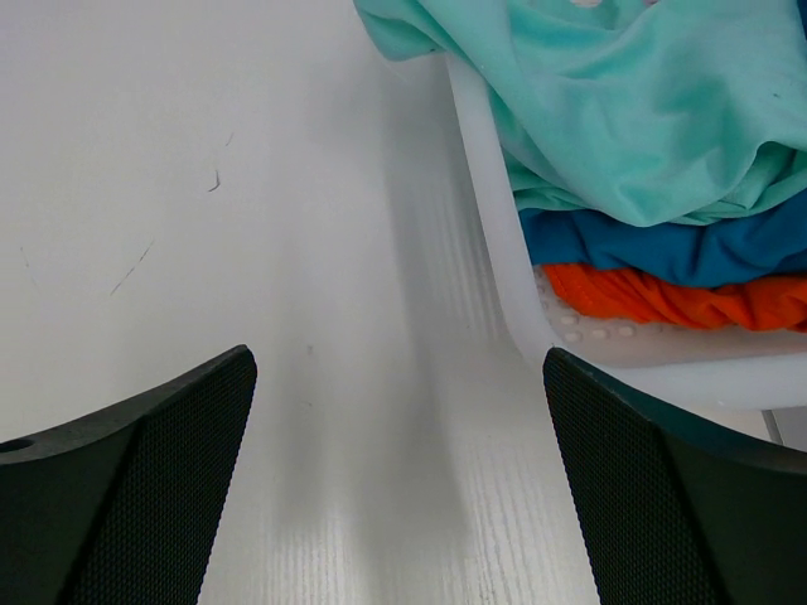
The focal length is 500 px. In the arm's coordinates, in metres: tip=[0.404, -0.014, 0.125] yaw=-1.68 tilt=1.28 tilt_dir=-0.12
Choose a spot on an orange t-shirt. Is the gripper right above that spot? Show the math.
Orange t-shirt: at (769, 303)
Where the gripper would land: (392, 421)
Error right in the image: about 0.160 m
Error up in the image: about 0.041 m
Image right, in the arm's axes = (cos(yaw), sin(yaw)) = (cos(-1.68), sin(-1.68)) = (-0.109, -0.994)
Image up, in the arm's axes = (-sin(yaw), cos(yaw)) = (0.994, -0.109)
Move = error right * image right + error up * image up = 0.160 * (-0.109, -0.994) + 0.041 * (0.994, -0.109) = (0.023, -0.164) m
Target = tip + move = (0.404, -0.014) + (0.023, -0.164) = (0.427, -0.178) m
Length of the move = sqrt(0.023^2 + (-0.164)^2) = 0.166 m
Lined up (within 0.02 m)? 0.166 >= 0.02, so no
